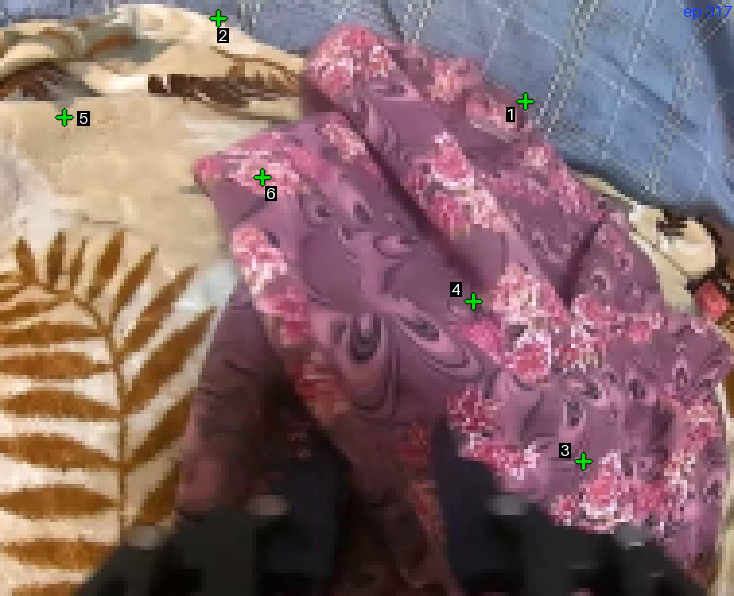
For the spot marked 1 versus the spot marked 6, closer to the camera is the spot marked 6.
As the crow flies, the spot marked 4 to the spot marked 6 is 0.10 m.
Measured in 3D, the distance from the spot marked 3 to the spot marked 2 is 0.39 m.
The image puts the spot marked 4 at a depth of 0.16 m.
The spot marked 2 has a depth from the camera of 0.26 m.
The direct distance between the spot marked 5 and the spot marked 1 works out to 0.36 m.
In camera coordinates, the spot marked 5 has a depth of 0.16 m.
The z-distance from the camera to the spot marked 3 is 0.15 m.
